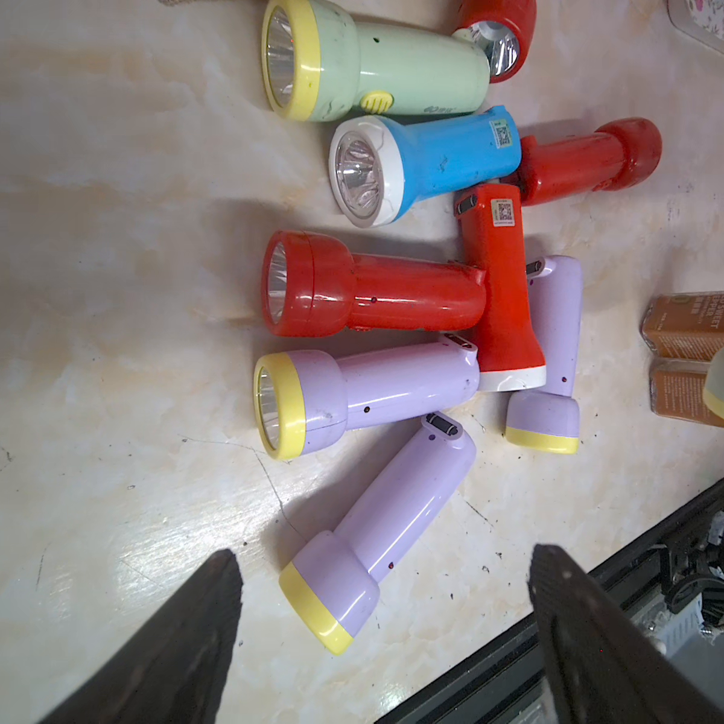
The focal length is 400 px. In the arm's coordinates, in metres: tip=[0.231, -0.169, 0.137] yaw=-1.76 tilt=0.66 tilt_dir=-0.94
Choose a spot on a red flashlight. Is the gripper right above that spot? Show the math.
Red flashlight: at (608, 159)
Going straight down, the gripper lands at: (274, 462)
Offset right in the image ≈ 0.223 m
Offset up in the image ≈ 0.170 m
Image right, in the arm's axes = (cos(yaw), sin(yaw)) = (cos(-1.76), sin(-1.76)) = (-0.188, -0.982)
Image up, in the arm's axes = (-sin(yaw), cos(yaw)) = (0.982, -0.188)
Move = offset right · image right + offset up · image up = 0.223 · (-0.188, -0.982) + 0.170 · (0.982, -0.188) = (0.125, -0.251) m
New position = tip + move = (0.231, -0.169) + (0.125, -0.251) = (0.356, -0.420) m
Distance to move = √(0.125² + (-0.251)²) = 0.280 m
Lined up (within 0.02 m)? 0.280 ≥ 0.02, so no
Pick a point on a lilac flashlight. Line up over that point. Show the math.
Lilac flashlight: at (543, 411)
Going straight down, the gripper lands at: (274, 462)
Offset right in the image ≈ 0.167 m
Offset up in the image ≈ 0.012 m
Image right, in the arm's axes = (cos(yaw), sin(yaw)) = (cos(-1.76), sin(-1.76)) = (-0.188, -0.982)
Image up, in the arm's axes = (-sin(yaw), cos(yaw)) = (0.982, -0.188)
Move = offset right · image right + offset up · image up = 0.167 · (-0.188, -0.982) + 0.012 · (0.982, -0.188) = (-0.020, -0.166) m
New position = tip + move = (0.231, -0.169) + (-0.020, -0.166) = (0.211, -0.335) m
Distance to move = √((-0.020)² + (-0.166)²) = 0.167 m
Lined up before moving (within 0.02 m)? 0.167 ≥ 0.02, so no
